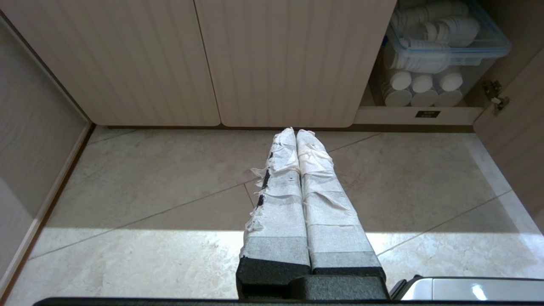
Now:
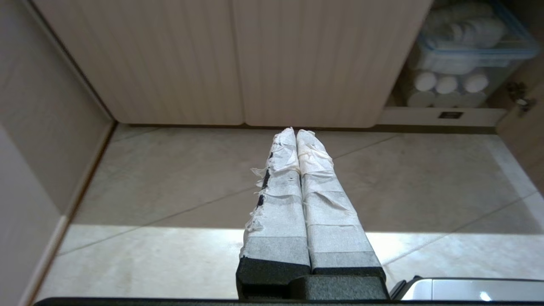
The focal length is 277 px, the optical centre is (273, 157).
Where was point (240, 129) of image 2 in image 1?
[218, 130]
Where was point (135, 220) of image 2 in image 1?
[109, 222]
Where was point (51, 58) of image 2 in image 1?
[18, 60]
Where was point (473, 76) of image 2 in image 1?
[447, 74]
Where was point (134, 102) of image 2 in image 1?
[109, 104]
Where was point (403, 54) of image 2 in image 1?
[373, 54]
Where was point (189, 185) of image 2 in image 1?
[165, 186]
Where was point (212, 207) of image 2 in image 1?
[187, 209]
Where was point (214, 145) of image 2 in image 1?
[192, 147]
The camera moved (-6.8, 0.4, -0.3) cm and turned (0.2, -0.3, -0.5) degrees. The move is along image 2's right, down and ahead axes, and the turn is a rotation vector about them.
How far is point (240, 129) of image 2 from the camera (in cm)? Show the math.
Same point in image 1: (218, 130)
Lens distortion: small
With the camera's turn undone = (218, 130) rotated by (-0.2, 0.3, 0.5) degrees = (220, 131)
Parallax in x = 220 − 240 = -20 px
Pixels from centre = 220 − 273 = -53 px
Depth = (focal length × move right − pixels from centre × move ahead) ÷ parallax = (277 × (-6.8) − (-53) × (-0.3)) ÷ (-20) = (-1883.6 − 15.9) ÷ (-20) = -1899.5 ÷ (-20) = 95.0 cm
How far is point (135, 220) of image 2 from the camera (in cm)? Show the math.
Same point in image 1: (109, 222)
Lens distortion: small
With the camera's turn undone = (109, 222) rotated by (-0.2, 0.3, 0.5) degrees = (110, 221)
Parallax in x = 110 − 135 = -25 px
Pixels from centre = 110 − 273 = -163 px
Depth = (focal length × move right − pixels from centre × move ahead) ÷ parallax = (277 × (-6.8) − (-163) × (-0.3)) ÷ (-25) = (-1883.6 − 48.9) ÷ (-25) = -1932.5 ÷ (-25) = 77.3 cm
